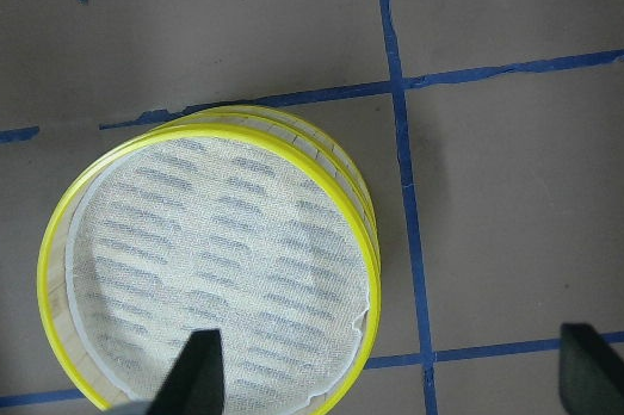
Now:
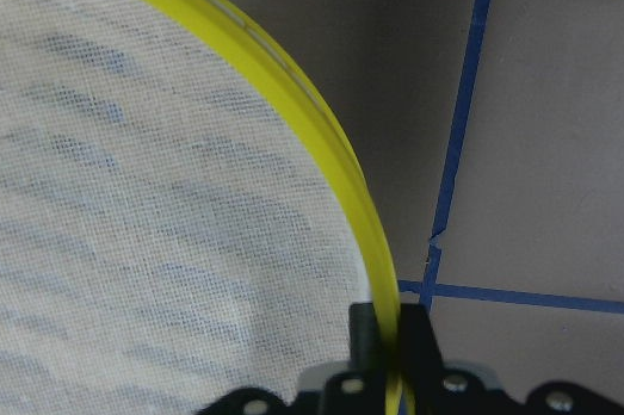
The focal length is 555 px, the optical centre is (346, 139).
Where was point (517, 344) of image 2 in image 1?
out of view
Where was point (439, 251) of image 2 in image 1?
out of view
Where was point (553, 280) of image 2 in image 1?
out of view
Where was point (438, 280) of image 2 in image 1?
out of view
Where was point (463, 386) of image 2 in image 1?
on the gripper
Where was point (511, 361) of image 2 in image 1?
out of view
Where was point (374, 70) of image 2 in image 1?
[618, 154]
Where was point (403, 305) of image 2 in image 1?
on the gripper
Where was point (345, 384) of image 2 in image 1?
on the gripper
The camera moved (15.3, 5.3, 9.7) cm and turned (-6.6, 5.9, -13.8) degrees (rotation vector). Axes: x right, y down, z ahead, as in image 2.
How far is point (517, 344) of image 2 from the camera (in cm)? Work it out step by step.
In image 1: out of view, so can't triangulate
Depth by eye ≈ 43.5 cm
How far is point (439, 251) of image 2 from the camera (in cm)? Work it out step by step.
In image 1: out of view, so can't triangulate
Depth by eye ≈ 41.3 cm
